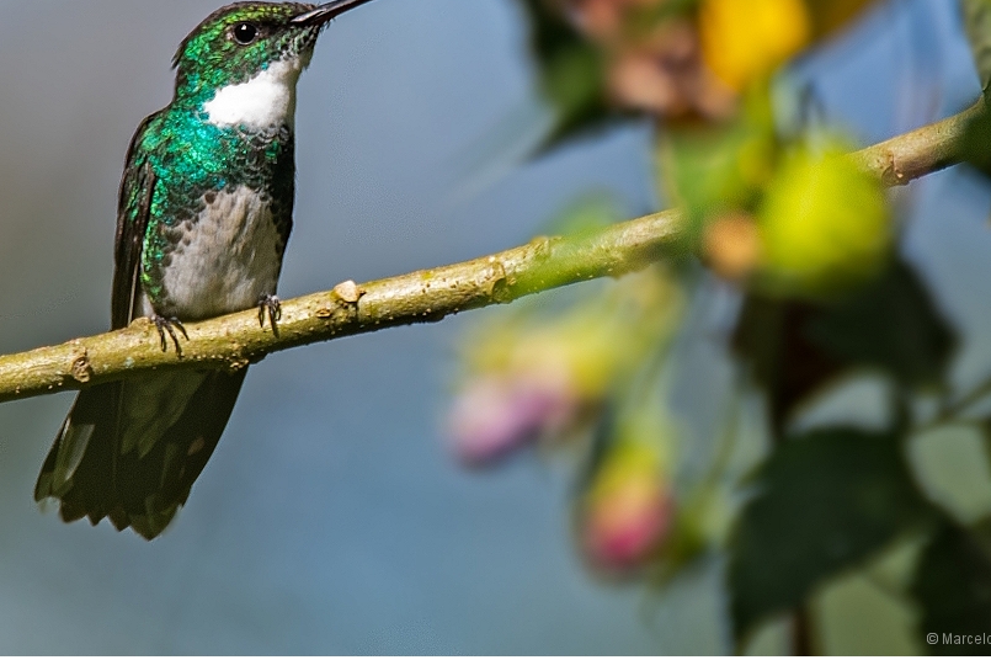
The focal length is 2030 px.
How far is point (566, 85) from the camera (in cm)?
18.1
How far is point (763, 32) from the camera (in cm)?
18.4
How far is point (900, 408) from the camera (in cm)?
18.3
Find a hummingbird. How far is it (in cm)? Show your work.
Position in the image: (192, 255)
Opposite edges: (100, 521), (277, 3)
Size in pixels = √((277 - 100)² + (521 - 3)²) = 547 px
Actual size ≈ 8.2 cm
Depth = focal length × actual size / size in pixels = 2030 × 8.2 / 547 = 30.4 cm
